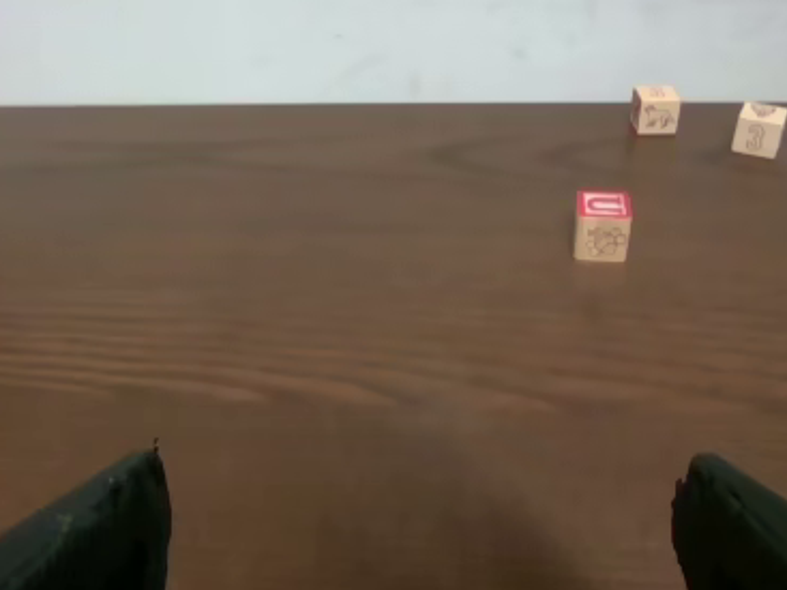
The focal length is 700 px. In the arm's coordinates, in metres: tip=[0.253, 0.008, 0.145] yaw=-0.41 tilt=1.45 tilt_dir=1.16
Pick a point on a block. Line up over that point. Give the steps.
Block: pixel (601, 207)
Spot straight below the gripper: below the image
Gap right in the image ≈ 0.098 m
Gap up in the image ≈ 0.281 m
Image right, in the arm's axes = (cos(yaw), sin(yaw)) = (cos(-0.41), sin(-0.41)) = (0.917, -0.399)
Image up, in the arm's axes = (-sin(yaw), cos(yaw)) = (0.399, 0.917)
Move = gap right × image right + gap up × image up = 0.098 × (0.917, -0.399) + 0.281 × (0.399, 0.917) = (0.202, 0.219) m
Goal = tip + move = (0.253, 0.008) + (0.202, 0.219) = (0.455, 0.227) m
Length of the move = √(0.202² + 0.219²) = 0.298 m
Lined up to begin with (within 0.02 m)? 0.298 ≥ 0.02, so no
